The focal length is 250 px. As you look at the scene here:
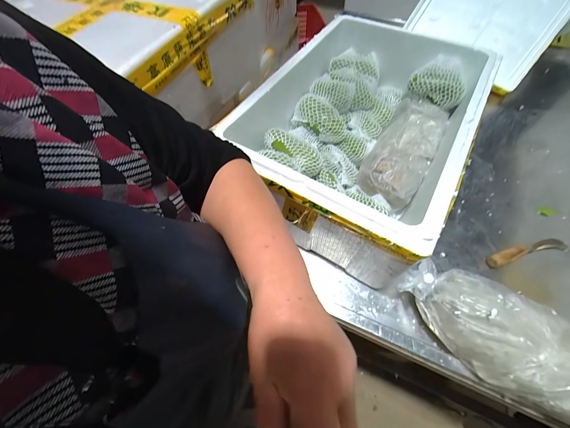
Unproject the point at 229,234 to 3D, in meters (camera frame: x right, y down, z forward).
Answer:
(-0.055, 0.021, 0.243)

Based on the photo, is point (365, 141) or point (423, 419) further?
point (423, 419)

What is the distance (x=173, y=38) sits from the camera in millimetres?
442

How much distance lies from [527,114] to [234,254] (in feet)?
3.152

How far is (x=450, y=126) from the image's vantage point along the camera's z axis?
1.844ft

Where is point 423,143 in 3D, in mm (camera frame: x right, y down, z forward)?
(293, -149, 521)

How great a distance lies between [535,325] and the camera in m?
0.357

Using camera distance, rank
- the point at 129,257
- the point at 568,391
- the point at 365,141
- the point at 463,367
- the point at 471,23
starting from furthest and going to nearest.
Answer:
the point at 471,23 → the point at 365,141 → the point at 463,367 → the point at 568,391 → the point at 129,257

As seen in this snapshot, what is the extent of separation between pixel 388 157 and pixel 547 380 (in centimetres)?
40.0

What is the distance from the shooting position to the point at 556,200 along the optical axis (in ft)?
1.836

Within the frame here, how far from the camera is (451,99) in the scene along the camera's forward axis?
0.575 m

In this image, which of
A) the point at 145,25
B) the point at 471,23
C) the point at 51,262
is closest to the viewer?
the point at 51,262

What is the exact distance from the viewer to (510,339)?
348mm

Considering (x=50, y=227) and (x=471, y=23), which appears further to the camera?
(x=471, y=23)

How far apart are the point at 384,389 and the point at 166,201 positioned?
120.1 cm

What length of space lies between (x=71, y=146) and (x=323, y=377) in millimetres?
202

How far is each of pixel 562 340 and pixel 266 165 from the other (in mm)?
497

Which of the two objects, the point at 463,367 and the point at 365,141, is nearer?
the point at 463,367

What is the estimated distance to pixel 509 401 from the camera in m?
0.384

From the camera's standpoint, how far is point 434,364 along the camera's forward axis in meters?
0.408

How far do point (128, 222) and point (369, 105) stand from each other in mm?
625

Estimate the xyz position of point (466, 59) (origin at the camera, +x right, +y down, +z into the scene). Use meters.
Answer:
(0.403, -0.342, 0.548)

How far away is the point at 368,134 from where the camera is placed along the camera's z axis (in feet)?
1.950
